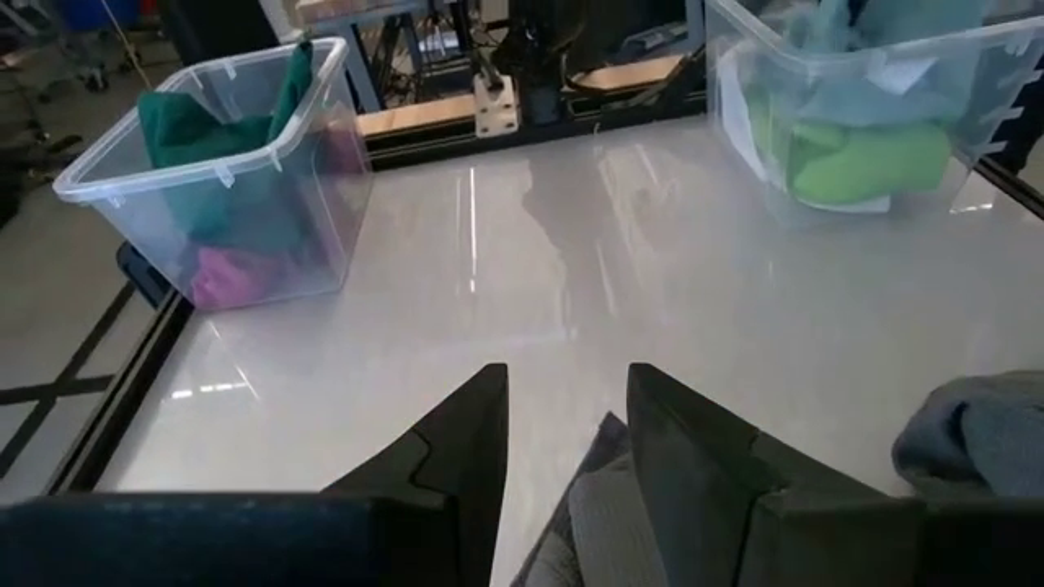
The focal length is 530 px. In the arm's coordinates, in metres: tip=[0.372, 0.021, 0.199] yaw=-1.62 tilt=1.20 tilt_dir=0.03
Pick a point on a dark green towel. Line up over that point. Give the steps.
Dark green towel: pixel (245, 217)
Going straight down, the gripper lands: below the picture
Gap right in the picture ≈ -0.256 m
Gap up in the picture ≈ 0.284 m
Picture right, in the arm's axes = (cos(yaw), sin(yaw)) = (cos(-1.62), sin(-1.62)) = (-0.049, -0.999)
Picture up, in the arm's axes = (-sin(yaw), cos(yaw)) = (0.999, -0.049)
Move = gap right * picture right + gap up * picture up = -0.256 * (-0.049, -0.999) + 0.284 * (0.999, -0.049) = (0.296, 0.242) m
Target = tip + move = (0.372, 0.021) + (0.296, 0.242) = (0.668, 0.263) m
Length of the move = sqrt(0.296^2 + 0.242^2) = 0.382 m
Lined up before the move (within 0.02 m)? 0.382 >= 0.02, so no
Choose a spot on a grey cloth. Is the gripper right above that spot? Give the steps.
Grey cloth: pixel (969, 442)
Going straight down, the gripper lands: below the picture
Gap right in the picture ≈ 0.146 m
Gap up in the picture ≈ 0.049 m
Picture right, in the arm's axes = (cos(yaw), sin(yaw)) = (cos(-1.62), sin(-1.62)) = (-0.049, -0.999)
Picture up, in the arm's axes = (-sin(yaw), cos(yaw)) = (0.999, -0.049)
Move = gap right * picture right + gap up * picture up = 0.146 * (-0.049, -0.999) + 0.049 * (0.999, -0.049) = (0.042, -0.148) m
Target = tip + move = (0.372, 0.021) + (0.042, -0.148) = (0.414, -0.127) m
Length of the move = sqrt(0.042^2 + (-0.148)^2) = 0.154 m
Lined up (within 0.02 m)? 0.154 >= 0.02, so no
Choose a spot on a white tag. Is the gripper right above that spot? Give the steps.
White tag: pixel (898, 74)
Going straight down, the gripper lands: below the picture
Gap right in the picture ≈ 0.227 m
Gap up in the picture ≈ 0.294 m
Picture right, in the arm's axes = (cos(yaw), sin(yaw)) = (cos(-1.62), sin(-1.62)) = (-0.049, -0.999)
Picture up, in the arm's axes = (-sin(yaw), cos(yaw)) = (0.999, -0.049)
Move = gap right * picture right + gap up * picture up = 0.227 * (-0.049, -0.999) + 0.294 * (0.999, -0.049) = (0.283, -0.241) m
Target = tip + move = (0.372, 0.021) + (0.283, -0.241) = (0.655, -0.220) m
Length of the move = sqrt(0.283^2 + (-0.241)^2) = 0.372 m
Lined up (within 0.02 m)? 0.372 >= 0.02, so no
